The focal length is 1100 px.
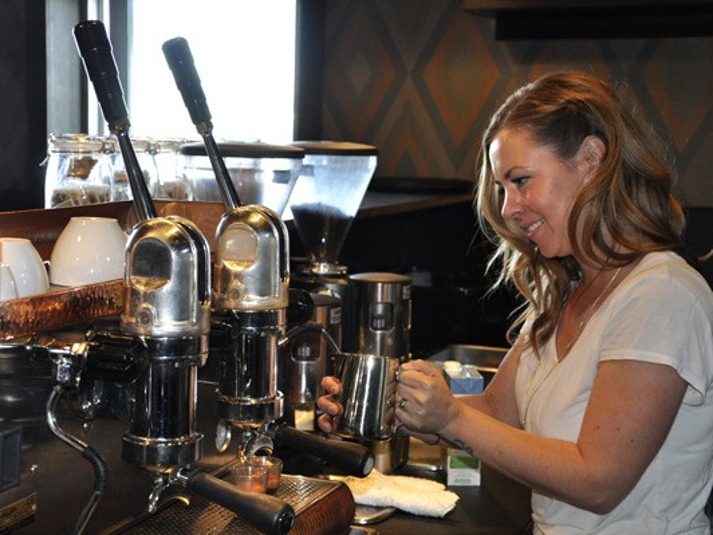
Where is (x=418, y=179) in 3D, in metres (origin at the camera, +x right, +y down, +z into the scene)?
(0.24, -0.34, 4.22)

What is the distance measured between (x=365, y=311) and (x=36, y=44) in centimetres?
165

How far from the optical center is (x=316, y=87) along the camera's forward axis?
457cm

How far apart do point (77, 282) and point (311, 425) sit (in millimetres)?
703

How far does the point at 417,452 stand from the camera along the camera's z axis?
1913 millimetres

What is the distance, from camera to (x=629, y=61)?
4.15 meters

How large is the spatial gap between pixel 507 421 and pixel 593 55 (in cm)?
279

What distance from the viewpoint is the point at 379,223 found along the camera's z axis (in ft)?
9.82

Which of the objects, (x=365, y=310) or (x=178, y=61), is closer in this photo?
(x=178, y=61)

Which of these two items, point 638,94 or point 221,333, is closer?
point 221,333

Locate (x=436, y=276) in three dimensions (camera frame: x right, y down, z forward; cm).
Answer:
(26, 3, 360)

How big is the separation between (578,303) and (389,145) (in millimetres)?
3036

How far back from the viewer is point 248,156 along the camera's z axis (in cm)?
169

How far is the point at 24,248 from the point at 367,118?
12.0 feet

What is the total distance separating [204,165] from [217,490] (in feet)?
2.58

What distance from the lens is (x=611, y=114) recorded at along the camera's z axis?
1469mm

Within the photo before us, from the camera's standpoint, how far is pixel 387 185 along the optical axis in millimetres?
4082

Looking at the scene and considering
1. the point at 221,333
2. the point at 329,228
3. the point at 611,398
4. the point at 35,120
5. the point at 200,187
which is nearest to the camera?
the point at 221,333

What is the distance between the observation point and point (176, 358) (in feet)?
3.17

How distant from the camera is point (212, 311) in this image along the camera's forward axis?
1.14 metres

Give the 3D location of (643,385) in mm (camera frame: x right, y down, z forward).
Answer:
(349, 143, 1339)

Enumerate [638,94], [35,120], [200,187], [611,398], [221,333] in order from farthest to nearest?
[638,94] → [35,120] → [200,187] → [611,398] → [221,333]

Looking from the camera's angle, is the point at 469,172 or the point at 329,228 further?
the point at 469,172
